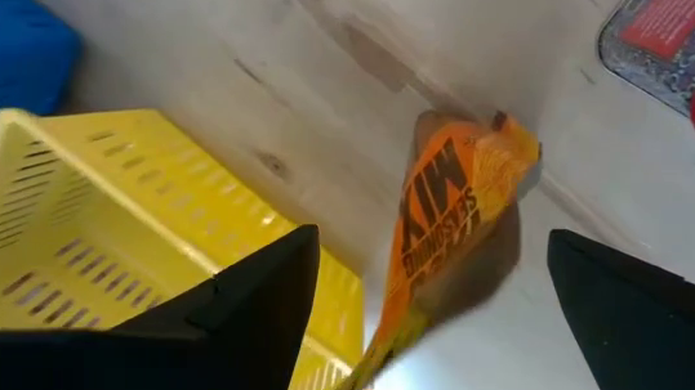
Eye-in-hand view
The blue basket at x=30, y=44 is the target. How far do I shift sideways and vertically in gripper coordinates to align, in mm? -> 138 millimetres to the left, 48 millimetres up
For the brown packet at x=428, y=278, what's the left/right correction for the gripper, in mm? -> 2 millimetres to the left
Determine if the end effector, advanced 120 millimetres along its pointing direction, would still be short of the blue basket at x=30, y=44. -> nope
